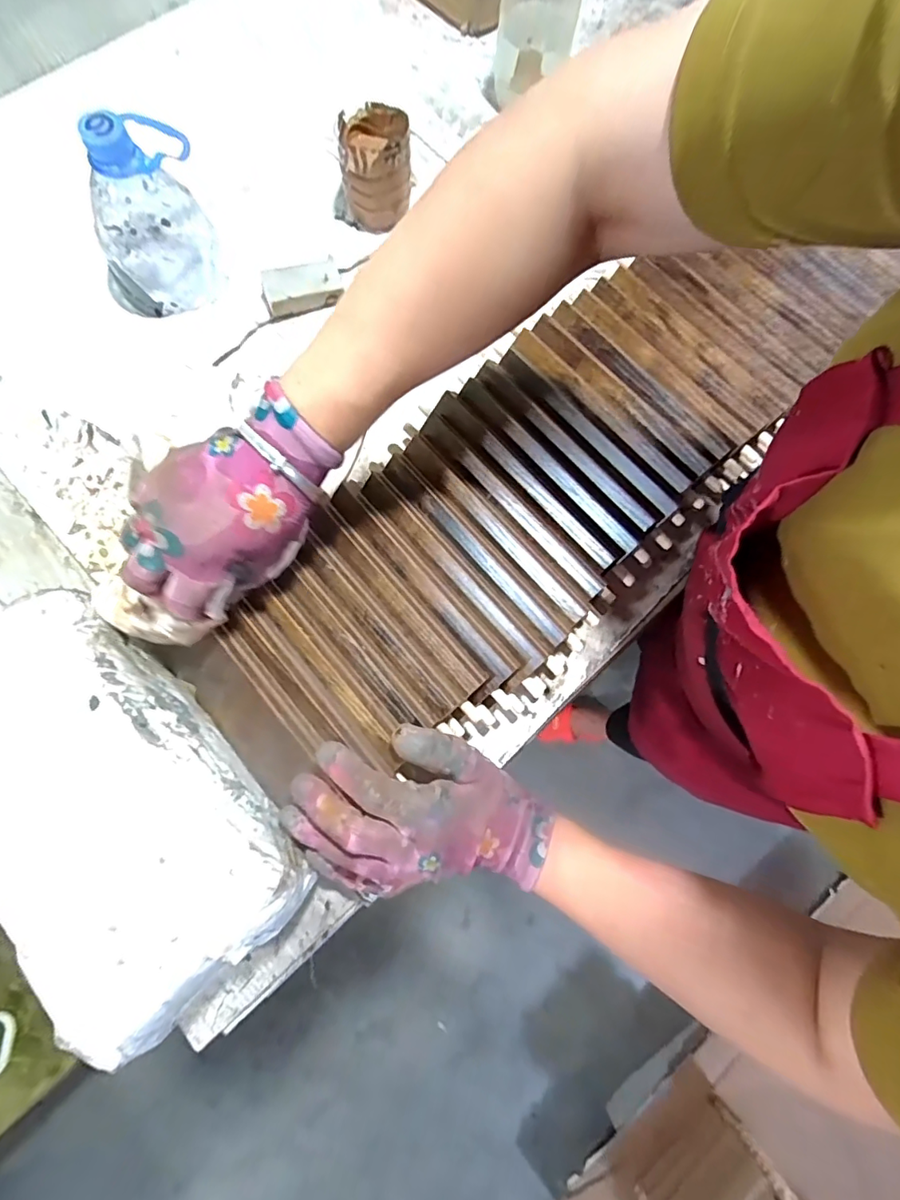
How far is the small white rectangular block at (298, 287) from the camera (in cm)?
45.8
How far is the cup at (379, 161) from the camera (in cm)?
47.1
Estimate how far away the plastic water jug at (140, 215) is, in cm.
41.5
